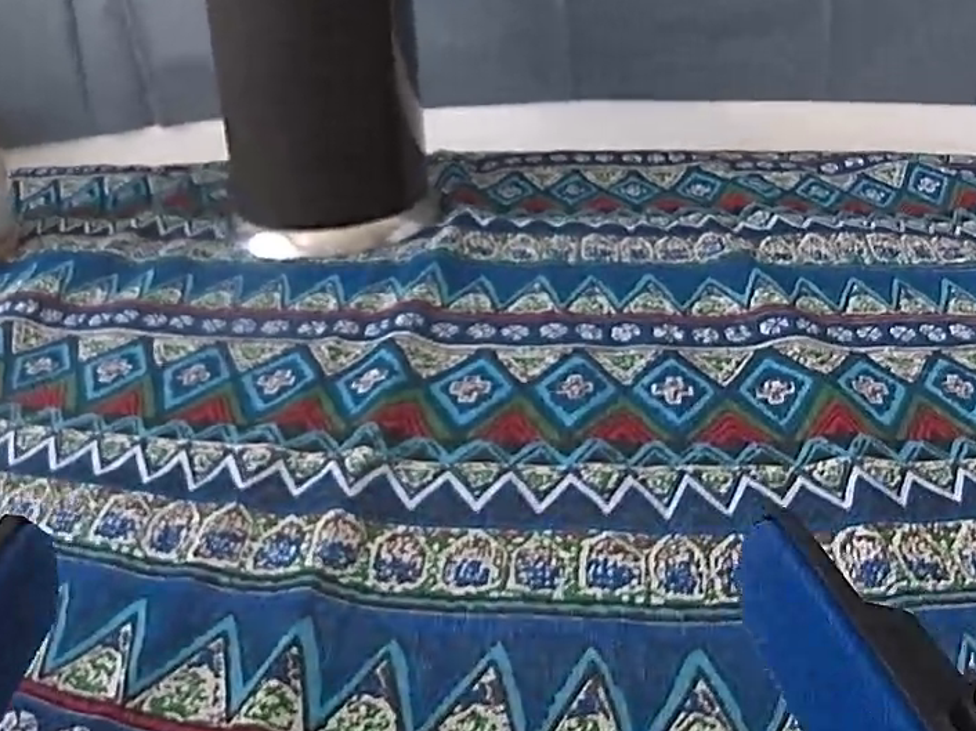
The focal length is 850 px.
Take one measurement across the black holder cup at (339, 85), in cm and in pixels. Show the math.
Physical size ~ 10.0 cm
Edges: (218, 98), (415, 78)
Apparent size = sqrt((415 - 218)**2 + (98 - 78)**2) = 198 px
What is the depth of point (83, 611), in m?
0.212
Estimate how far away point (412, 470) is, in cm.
25.9
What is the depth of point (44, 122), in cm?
71.5
